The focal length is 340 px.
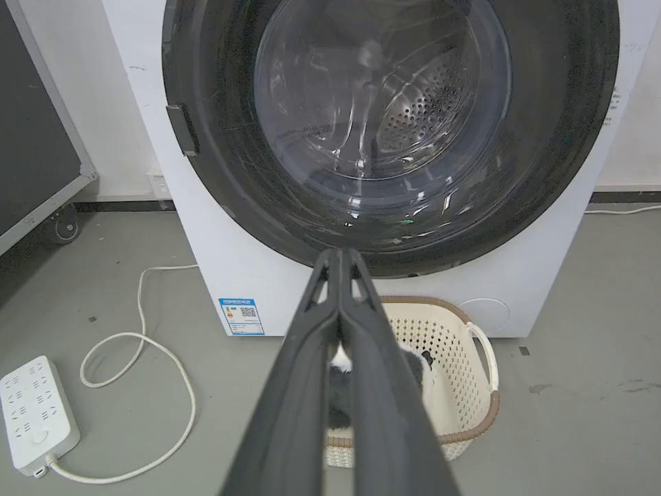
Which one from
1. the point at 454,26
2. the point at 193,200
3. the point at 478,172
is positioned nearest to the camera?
the point at 454,26

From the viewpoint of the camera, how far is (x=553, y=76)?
12.60 inches

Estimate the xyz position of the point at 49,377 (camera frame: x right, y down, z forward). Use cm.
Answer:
(-55.3, 25.6, 67.6)

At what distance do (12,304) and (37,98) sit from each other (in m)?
0.562

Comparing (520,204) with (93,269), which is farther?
(93,269)

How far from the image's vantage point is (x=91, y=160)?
1110 millimetres

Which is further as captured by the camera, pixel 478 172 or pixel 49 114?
pixel 49 114

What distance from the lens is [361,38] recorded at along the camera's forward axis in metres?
0.379

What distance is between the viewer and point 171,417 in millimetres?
614

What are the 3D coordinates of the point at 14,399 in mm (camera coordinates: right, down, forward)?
(-602, 288, 647)

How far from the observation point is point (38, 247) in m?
1.107

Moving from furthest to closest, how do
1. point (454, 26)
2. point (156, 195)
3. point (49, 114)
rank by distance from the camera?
point (156, 195) → point (49, 114) → point (454, 26)

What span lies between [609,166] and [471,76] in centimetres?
85.4

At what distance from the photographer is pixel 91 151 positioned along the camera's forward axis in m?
1.092

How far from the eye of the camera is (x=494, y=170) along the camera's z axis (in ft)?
1.295

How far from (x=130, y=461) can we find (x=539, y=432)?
2.212ft

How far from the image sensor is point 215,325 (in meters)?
0.769

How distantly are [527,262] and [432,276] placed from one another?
15.0cm

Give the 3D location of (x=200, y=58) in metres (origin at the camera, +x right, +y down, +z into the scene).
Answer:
(-0.141, -0.205, 0.363)

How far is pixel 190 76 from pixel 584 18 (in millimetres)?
403

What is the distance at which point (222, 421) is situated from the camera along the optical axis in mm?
601

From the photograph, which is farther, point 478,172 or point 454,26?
point 478,172

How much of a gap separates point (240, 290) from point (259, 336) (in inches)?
6.51
